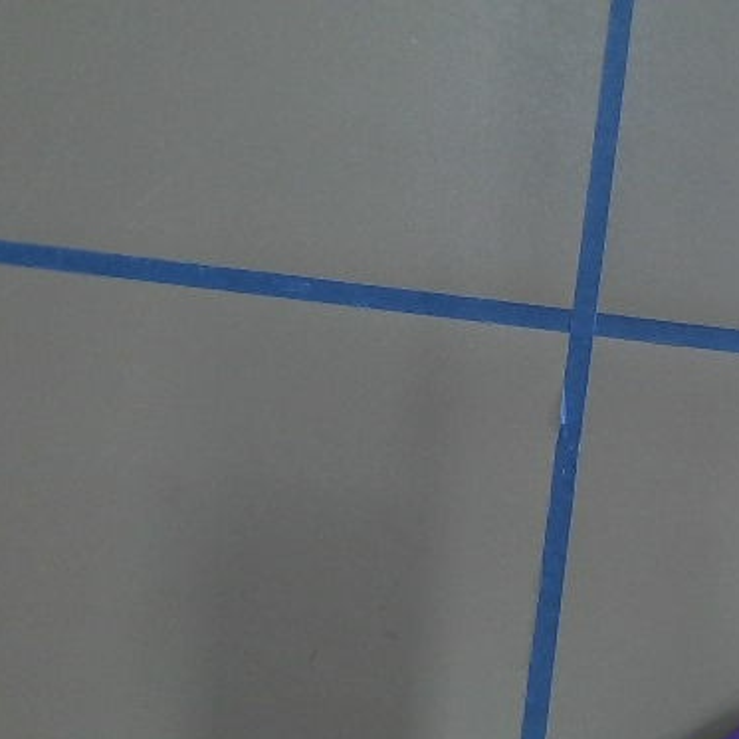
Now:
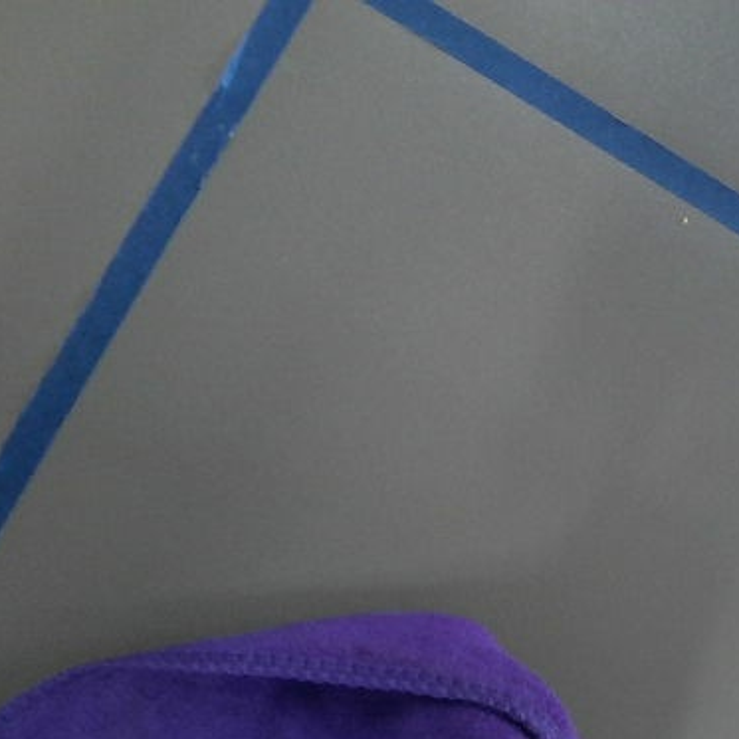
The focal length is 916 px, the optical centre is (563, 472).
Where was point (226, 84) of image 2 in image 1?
[564, 421]
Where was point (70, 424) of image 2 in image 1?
[557, 659]
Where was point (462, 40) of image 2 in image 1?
[685, 334]
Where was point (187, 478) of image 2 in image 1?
[635, 664]
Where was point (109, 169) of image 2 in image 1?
[520, 499]
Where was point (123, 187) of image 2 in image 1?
[531, 506]
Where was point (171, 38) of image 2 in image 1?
[523, 409]
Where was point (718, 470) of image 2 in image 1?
out of view
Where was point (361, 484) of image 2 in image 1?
[737, 625]
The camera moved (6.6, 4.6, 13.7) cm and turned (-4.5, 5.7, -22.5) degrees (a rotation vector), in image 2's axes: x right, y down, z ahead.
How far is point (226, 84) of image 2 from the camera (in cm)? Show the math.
Same point in image 1: (564, 421)
Lens distortion: small
With the camera's turn undone = (564, 421) rotated by (4.5, -5.7, 22.5) degrees = (508, 336)
Disparity in x = 508 − 226 = 282 px
Pixels from centre = 508 − 563 = -55 px
Depth = (focal length × move right − pixels from centre × move ahead) / disparity = (916 × 6.6 − (-55) × 13.7) / 282 = (6045.6 − (-753.5)) / 282 = 6799.1 / 282 = 24.1 cm
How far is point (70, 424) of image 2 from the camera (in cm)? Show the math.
Same point in image 1: (557, 659)
Lens distortion: small
With the camera's turn undone = (557, 659) rotated by (4.5, -5.7, 22.5) degrees = (411, 554)
Disparity in x = 411 − 70 = 341 px
Pixels from centre = 411 − 563 = -152 px
Depth = (focal length × move right − pixels from centre × move ahead) / disparity = (916 × 6.6 − (-152) × 13.7) / 341 = (6045.6 − (-2082.4)) / 341 = 8128 / 341 = 23.8 cm
